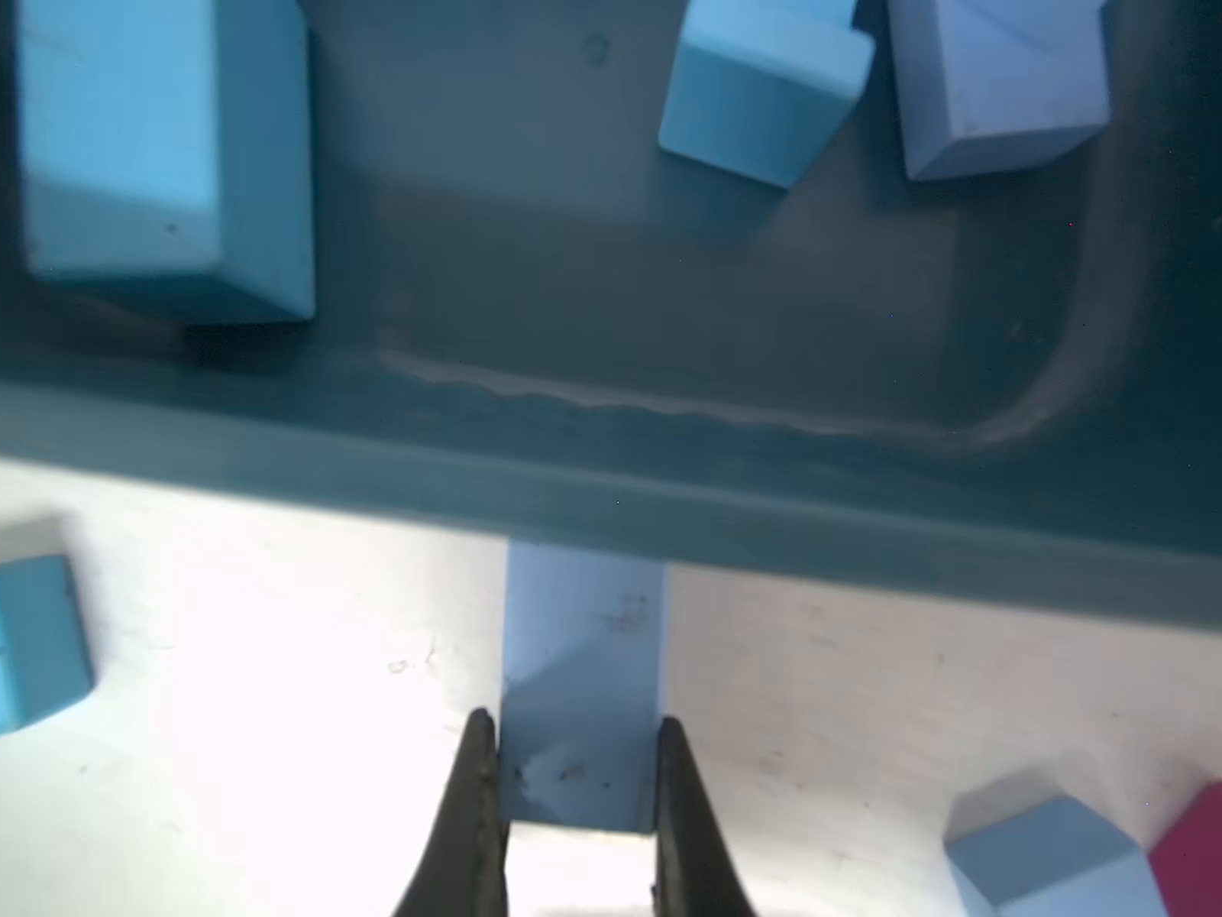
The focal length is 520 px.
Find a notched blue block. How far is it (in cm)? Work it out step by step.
Location: (768, 78)
Opposite edges: (675, 58), (856, 103)
Size in pixels = √((856 − 675)² + (103 − 58)²) = 187 px
Actual size ≈ 3.0 cm
Depth = focal length × actual size / size in pixels = 520 × 3.0 / 187 = 8.3 cm
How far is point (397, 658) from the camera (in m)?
0.107
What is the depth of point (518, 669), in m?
0.071
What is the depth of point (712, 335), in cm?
10.4
